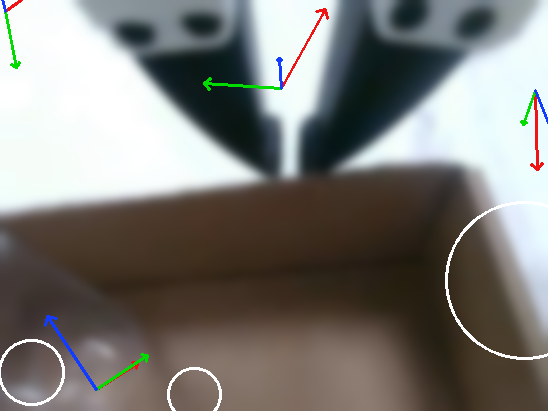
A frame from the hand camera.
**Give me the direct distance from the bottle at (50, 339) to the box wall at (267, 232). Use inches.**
Approx. 3.3 in

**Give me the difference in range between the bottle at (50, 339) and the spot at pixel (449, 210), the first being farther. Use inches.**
Approx. 1.0 in

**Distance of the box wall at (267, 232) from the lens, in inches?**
Approx. 5.0 in

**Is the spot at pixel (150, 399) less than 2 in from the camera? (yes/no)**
No

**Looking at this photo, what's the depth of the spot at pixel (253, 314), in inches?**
Approx. 5.4 in

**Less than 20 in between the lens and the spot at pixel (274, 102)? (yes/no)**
Yes

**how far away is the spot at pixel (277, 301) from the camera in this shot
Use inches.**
Approx. 5.5 in

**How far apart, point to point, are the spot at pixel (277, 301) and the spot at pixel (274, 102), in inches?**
Approx. 3.6 in

